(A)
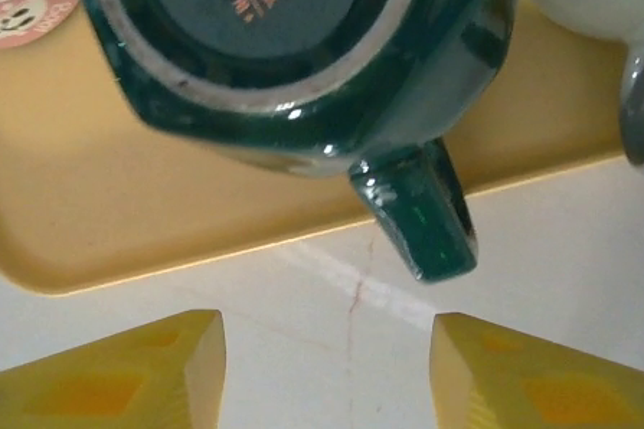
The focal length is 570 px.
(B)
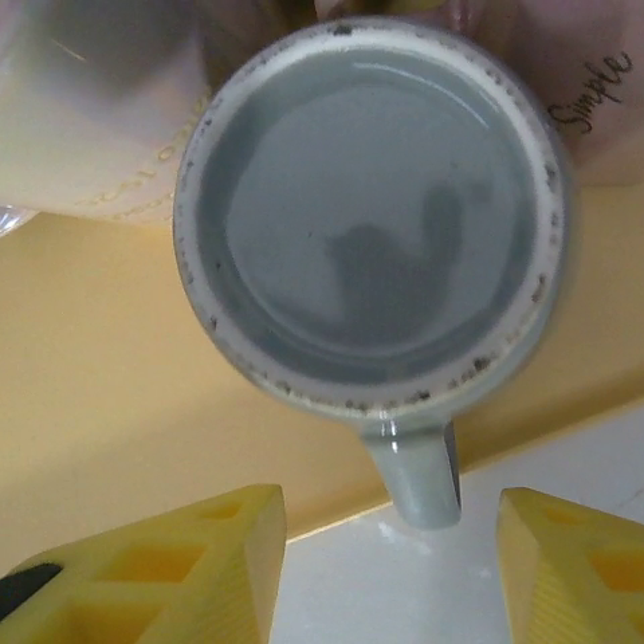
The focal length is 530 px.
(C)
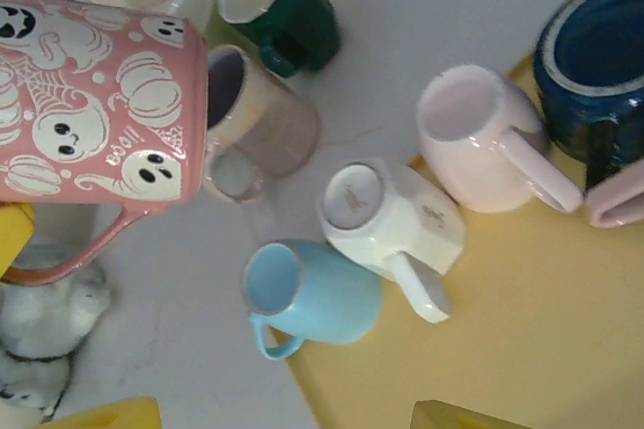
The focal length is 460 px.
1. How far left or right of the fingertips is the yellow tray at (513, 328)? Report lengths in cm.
16.5 centimetres right
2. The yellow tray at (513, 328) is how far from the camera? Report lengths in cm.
32.4 centimetres
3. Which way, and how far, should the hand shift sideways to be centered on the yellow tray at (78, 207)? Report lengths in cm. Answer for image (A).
9.5 centimetres left
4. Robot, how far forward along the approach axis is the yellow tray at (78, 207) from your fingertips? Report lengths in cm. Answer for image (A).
11.1 centimetres
